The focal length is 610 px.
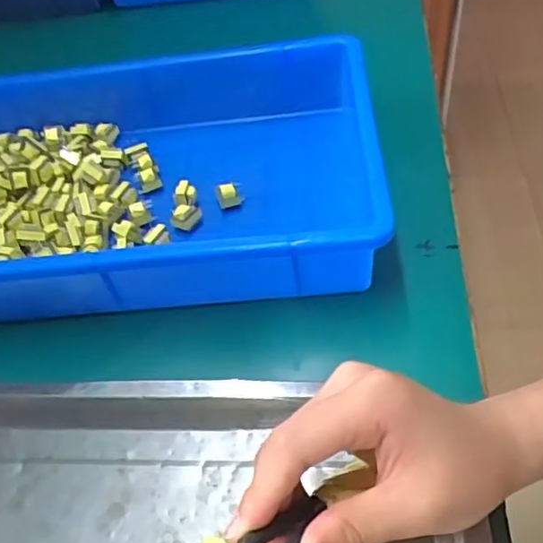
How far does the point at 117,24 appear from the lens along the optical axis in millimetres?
781

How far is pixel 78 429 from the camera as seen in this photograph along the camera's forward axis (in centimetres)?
35.9

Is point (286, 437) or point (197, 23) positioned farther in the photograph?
point (197, 23)

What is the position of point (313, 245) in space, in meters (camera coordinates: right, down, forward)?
(0.024, -0.015, 0.366)

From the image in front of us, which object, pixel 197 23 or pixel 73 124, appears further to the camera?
pixel 197 23

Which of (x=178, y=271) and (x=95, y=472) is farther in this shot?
(x=178, y=271)

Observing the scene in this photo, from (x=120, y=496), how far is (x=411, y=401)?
0.185 meters

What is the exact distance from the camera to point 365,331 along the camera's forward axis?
16.33 inches

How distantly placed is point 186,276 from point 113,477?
13.1cm

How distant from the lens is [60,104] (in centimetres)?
56.4

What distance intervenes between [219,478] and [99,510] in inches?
2.71

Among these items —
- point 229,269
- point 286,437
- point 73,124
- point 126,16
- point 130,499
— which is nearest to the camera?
point 286,437

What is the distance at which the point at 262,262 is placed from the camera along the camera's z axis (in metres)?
0.377

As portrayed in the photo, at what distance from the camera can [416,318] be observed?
16.29 inches

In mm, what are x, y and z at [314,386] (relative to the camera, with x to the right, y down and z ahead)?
(25, 67, 348)

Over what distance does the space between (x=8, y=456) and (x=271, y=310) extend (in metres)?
0.190

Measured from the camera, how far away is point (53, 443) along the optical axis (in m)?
0.356

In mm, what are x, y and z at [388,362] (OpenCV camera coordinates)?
(79, 62, 411)

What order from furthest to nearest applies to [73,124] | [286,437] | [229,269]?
[73,124]
[229,269]
[286,437]

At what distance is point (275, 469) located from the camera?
22.1cm

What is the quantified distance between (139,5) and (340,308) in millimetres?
517

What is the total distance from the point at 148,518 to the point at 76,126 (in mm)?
367

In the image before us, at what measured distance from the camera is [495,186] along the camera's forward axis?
1794 mm
